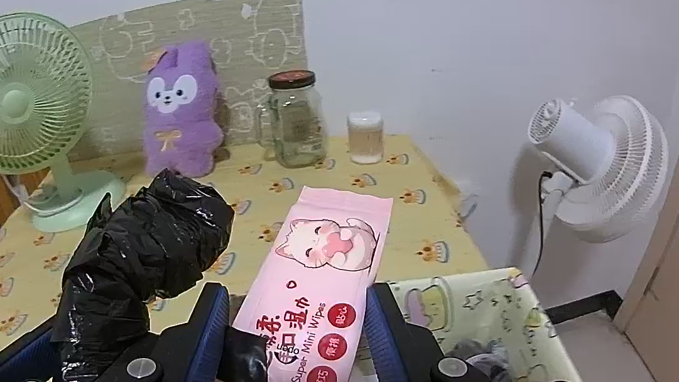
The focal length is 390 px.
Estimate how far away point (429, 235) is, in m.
0.430
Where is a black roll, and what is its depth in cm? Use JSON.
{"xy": [149, 259], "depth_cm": 12.7}
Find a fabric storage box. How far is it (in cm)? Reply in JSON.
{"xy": [487, 303], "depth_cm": 23.4}
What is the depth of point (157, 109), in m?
0.590
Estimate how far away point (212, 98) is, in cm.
61.0
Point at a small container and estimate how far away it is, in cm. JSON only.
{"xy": [365, 137], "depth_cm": 59.1}
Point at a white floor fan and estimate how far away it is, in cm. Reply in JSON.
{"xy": [607, 166], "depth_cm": 52.4}
